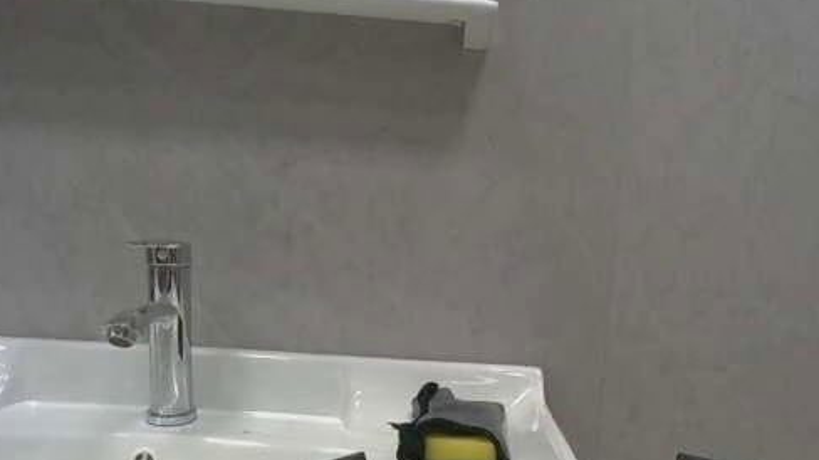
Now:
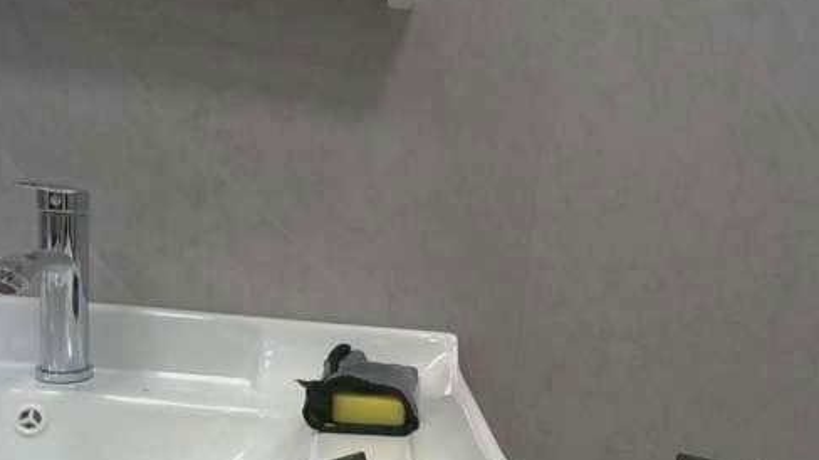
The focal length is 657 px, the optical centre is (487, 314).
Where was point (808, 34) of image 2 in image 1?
out of view
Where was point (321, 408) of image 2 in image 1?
[414, 451]
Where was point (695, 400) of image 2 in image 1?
[790, 428]
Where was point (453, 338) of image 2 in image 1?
[539, 372]
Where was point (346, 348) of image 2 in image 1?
[434, 386]
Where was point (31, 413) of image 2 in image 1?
[144, 456]
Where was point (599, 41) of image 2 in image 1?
[677, 66]
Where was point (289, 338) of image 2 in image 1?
[379, 377]
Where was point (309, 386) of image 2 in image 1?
[401, 429]
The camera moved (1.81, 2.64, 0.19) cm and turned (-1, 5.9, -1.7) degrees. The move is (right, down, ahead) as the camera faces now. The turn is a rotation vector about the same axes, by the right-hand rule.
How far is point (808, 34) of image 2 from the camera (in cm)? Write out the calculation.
Match in image 1: out of view, so can't triangulate
Estimated depth ≈ 81.1 cm
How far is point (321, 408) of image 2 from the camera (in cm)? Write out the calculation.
Match in image 1: (414, 451)
Lens distortion: small
With the camera's turn undone = (414, 451) rotated by (1, -5.9, 1.7) degrees = (341, 438)
Parallax in y = 438 - 408 = 30 px
Pixels from centre = 438 - 314 = 124 px
Depth = (focal length · move down - pixels from centre · move ahead) / parallax = (657 · 2.64 - 124 · 0.19) / 30 = (1734.48 - 23.56) / 30 = 1710.92 / 30 = 57.0 cm
